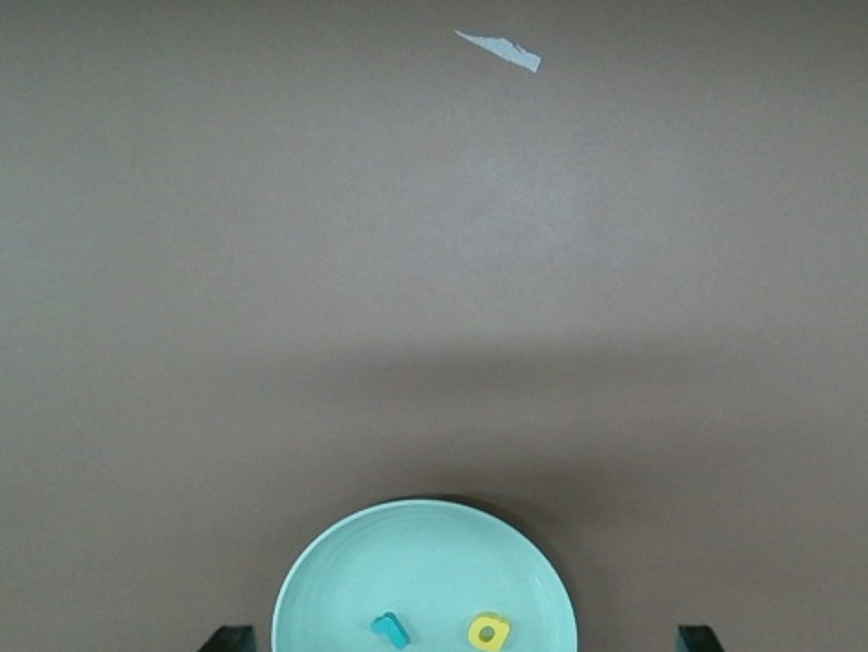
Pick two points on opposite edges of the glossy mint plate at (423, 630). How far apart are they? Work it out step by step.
True size ≈ 19.6 cm
Edges: (273, 641), (575, 641)
Size in pixels = 575 - 273 = 302 px
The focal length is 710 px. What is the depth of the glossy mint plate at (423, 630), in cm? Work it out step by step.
Depth = focal length × true size / size in pixels = 710 × 19.6 / 302 = 46.1 cm
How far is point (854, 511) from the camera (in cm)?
47.1
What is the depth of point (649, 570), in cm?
47.7
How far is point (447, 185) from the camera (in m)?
0.442
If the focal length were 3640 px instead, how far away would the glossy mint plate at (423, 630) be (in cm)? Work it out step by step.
Depth = focal length × true size / size in pixels = 3640 × 19.6 / 302 = 236.2 cm
